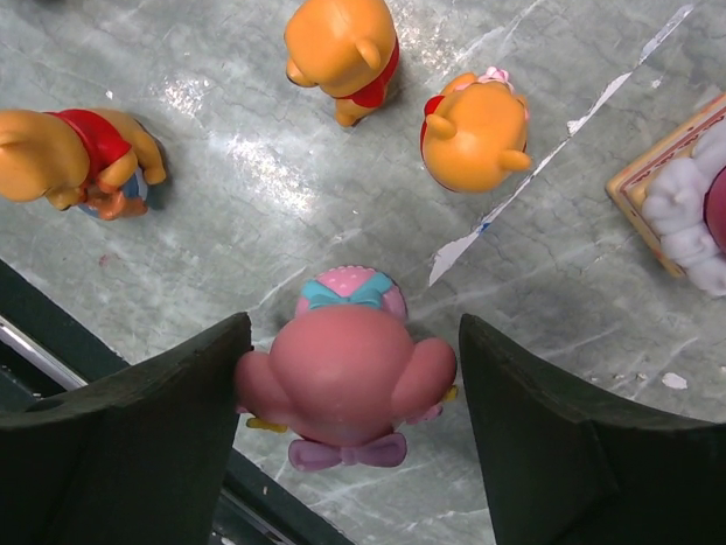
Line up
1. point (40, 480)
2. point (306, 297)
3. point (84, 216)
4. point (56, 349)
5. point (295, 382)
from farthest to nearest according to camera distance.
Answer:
point (56, 349) → point (84, 216) → point (306, 297) → point (295, 382) → point (40, 480)

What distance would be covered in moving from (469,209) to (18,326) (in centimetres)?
18.9

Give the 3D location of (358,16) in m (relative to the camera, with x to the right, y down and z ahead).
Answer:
(-0.001, -0.055, 0.097)

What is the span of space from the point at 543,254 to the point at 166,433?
0.391ft

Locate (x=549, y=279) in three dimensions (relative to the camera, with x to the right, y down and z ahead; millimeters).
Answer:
(61, 2, 150)

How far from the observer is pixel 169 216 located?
0.536ft

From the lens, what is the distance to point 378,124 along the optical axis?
14.5cm

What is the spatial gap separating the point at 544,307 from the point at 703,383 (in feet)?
0.196

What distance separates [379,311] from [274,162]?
64 millimetres

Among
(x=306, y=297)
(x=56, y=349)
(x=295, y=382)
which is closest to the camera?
(x=295, y=382)

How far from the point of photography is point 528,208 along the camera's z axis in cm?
14.5

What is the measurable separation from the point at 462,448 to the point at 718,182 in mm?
118

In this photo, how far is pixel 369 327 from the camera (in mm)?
115

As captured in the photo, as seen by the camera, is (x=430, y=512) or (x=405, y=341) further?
(x=430, y=512)

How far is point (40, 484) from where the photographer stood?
5.9 cm

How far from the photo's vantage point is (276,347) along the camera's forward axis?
117 millimetres

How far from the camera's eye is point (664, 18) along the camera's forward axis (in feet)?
0.415

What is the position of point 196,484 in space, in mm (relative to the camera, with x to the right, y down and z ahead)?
(-39, 50, 107)

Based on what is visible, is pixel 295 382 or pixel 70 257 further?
pixel 70 257

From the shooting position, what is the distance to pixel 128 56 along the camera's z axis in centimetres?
15.1

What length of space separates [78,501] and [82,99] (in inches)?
5.54

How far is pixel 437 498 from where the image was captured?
178mm

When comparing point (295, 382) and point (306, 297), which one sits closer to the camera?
point (295, 382)
